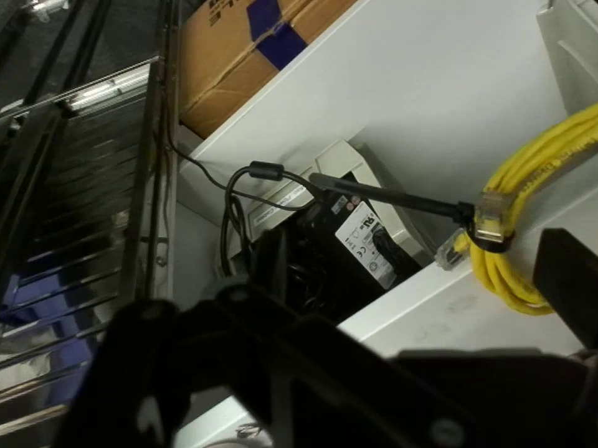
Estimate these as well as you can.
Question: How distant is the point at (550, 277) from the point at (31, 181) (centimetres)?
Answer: about 59.8 centimetres

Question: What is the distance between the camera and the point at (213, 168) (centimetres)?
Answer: about 58.1 centimetres

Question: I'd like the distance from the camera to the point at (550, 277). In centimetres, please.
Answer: about 14.2 centimetres

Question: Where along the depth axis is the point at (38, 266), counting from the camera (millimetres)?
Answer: about 494 millimetres

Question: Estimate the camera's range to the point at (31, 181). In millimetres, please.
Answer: about 580 millimetres

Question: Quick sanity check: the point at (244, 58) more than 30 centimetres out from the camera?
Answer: yes

